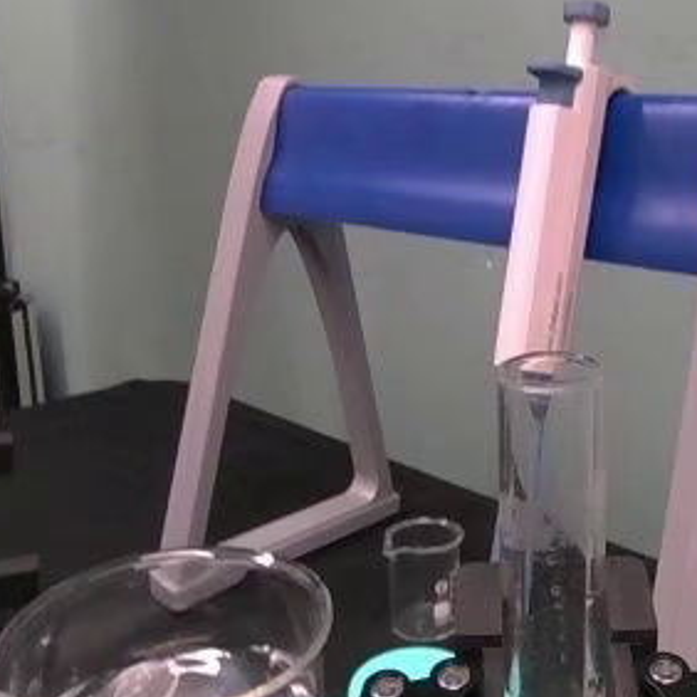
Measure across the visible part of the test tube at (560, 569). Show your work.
Actual span ≈ 1.6 cm
Endpoints: (502, 572), (600, 568)
Apparent span = √((600 − 502)² + (572 − 568)²) = 98 px
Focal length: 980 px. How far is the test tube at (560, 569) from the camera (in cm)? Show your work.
Depth = focal length × actual span / apparent span = 980 × 1.6 / 98 = 16.0 cm
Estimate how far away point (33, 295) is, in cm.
172.3
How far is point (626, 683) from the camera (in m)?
0.149
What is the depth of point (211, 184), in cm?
130.3
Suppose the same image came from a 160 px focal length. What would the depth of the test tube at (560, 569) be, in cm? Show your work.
Depth = focal length × actual span / apparent span = 160 × 1.6 / 98 = 2.6 cm
